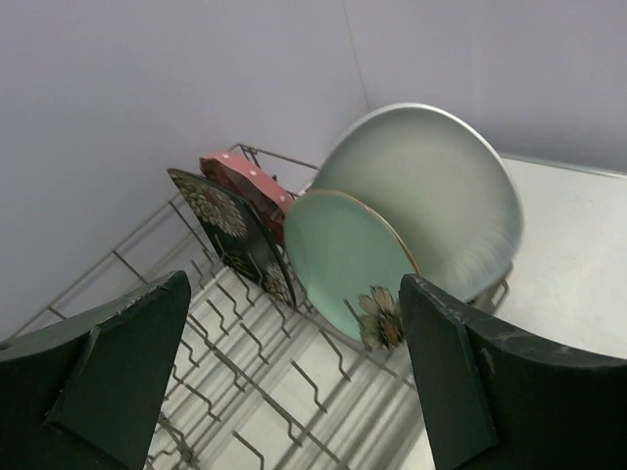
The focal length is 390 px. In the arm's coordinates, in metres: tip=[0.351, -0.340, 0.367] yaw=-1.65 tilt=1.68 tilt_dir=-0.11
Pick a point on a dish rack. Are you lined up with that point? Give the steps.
Dish rack: pixel (272, 391)
Spot straight below the gripper: below the picture
Offset right in the picture ≈ -0.152 m
Offset up in the picture ≈ 0.122 m
Picture right, in the arm's axes = (cos(yaw), sin(yaw)) = (cos(-1.65), sin(-1.65)) = (-0.079, -0.997)
Picture up, in the arm's axes = (-sin(yaw), cos(yaw)) = (0.997, -0.079)
Move = offset right · picture right + offset up · picture up = -0.152 · (-0.079, -0.997) + 0.122 · (0.997, -0.079) = (0.134, 0.142) m
New position = tip + move = (0.351, -0.340) + (0.134, 0.142) = (0.485, -0.198) m
Length of the move = √(0.134² + 0.142²) = 0.195 m
Lined up (within 0.02 m)? 0.195 ≥ 0.02, so no
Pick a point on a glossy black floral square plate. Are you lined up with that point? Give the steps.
Glossy black floral square plate: pixel (240, 239)
Spot straight below the gripper: below the picture
Offset right in the picture ≈ -0.158 m
Offset up in the picture ≈ 0.275 m
Picture right, in the arm's axes = (cos(yaw), sin(yaw)) = (cos(-1.65), sin(-1.65)) = (-0.079, -0.997)
Picture up, in the arm's axes = (-sin(yaw), cos(yaw)) = (0.997, -0.079)
Move = offset right · picture right + offset up · picture up = -0.158 · (-0.079, -0.997) + 0.275 · (0.997, -0.079) = (0.287, 0.136) m
New position = tip + move = (0.351, -0.340) + (0.287, 0.136) = (0.638, -0.204) m
Length of the move = √(0.287² + 0.136²) = 0.318 m
Lined up (within 0.02 m)? 0.318 ≥ 0.02, so no
